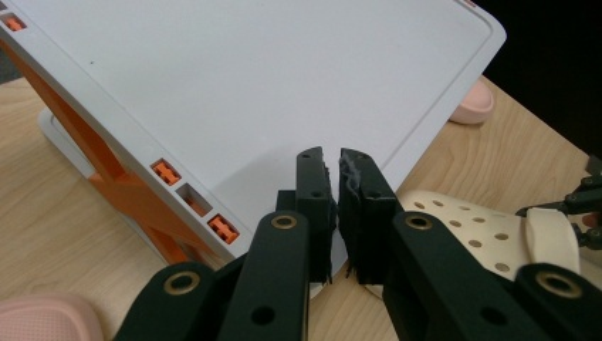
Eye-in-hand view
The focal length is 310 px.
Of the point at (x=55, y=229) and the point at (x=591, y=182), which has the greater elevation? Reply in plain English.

It's the point at (x=591, y=182).

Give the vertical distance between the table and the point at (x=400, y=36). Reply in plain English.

Its height is 17.0 centimeters.

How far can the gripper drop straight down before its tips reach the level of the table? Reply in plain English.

The tips are 17.4 centimeters up.

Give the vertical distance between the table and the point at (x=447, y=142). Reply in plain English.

It's 0.0 centimeters up.

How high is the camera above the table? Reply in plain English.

It's 26.5 centimeters up.

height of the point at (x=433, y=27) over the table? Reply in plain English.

Its height is 17.0 centimeters.

